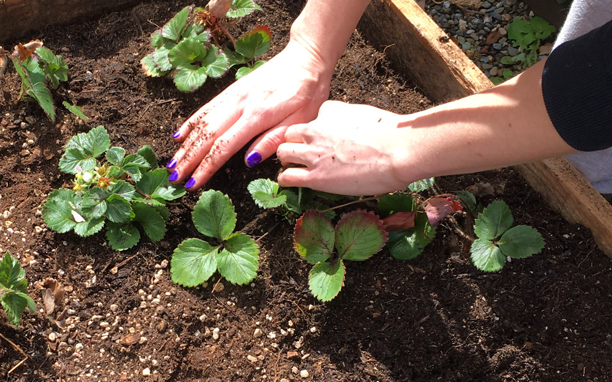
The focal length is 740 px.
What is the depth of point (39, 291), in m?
0.762
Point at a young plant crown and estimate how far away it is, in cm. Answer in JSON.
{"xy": [111, 192], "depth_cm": 75.9}
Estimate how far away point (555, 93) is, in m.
0.631
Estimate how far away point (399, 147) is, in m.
0.732
